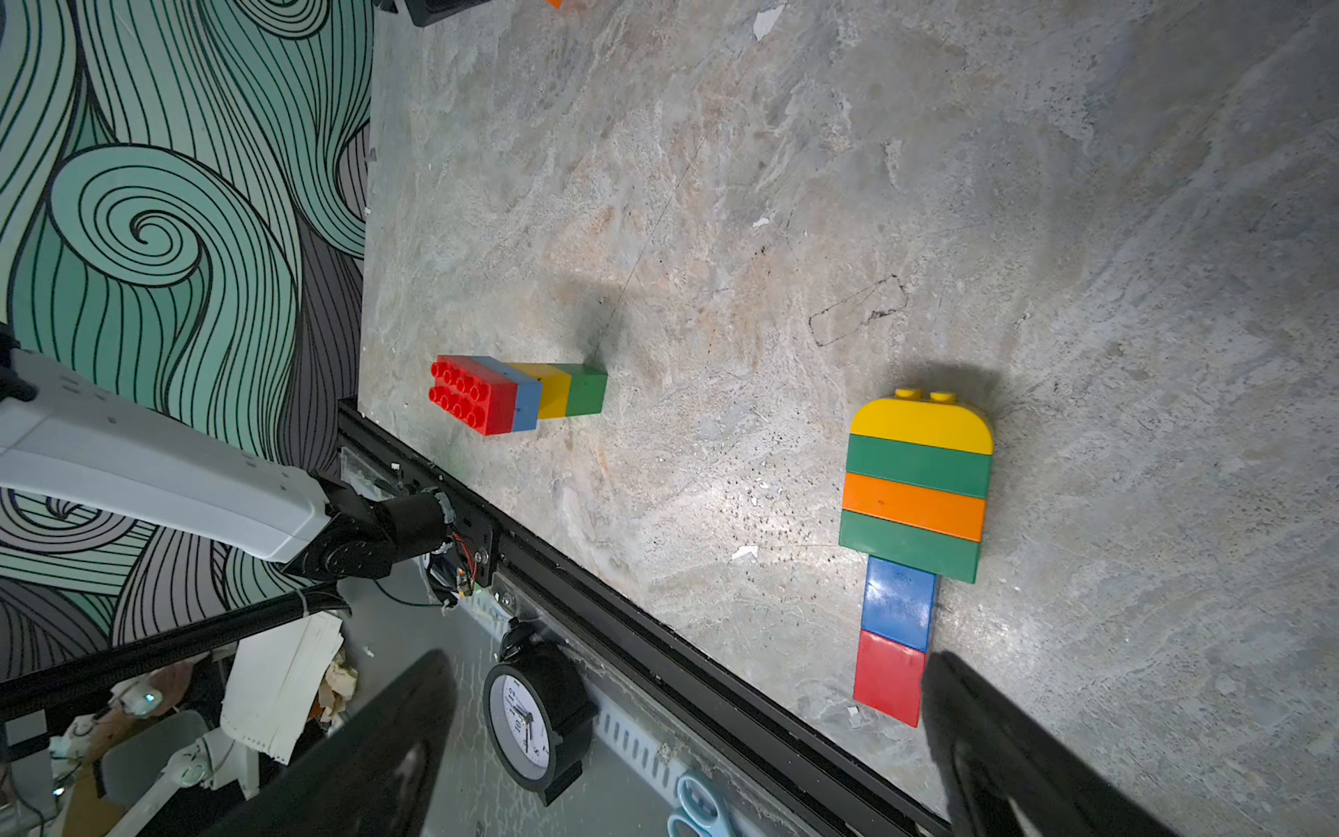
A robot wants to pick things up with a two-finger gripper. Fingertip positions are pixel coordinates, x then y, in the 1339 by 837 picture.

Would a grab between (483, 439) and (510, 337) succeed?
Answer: Yes

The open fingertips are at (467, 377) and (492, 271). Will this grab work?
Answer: No

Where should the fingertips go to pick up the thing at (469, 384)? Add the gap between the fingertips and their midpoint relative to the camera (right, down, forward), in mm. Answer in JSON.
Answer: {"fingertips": [[488, 439], [505, 339]], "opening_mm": 68, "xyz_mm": [-126, -15, 322]}

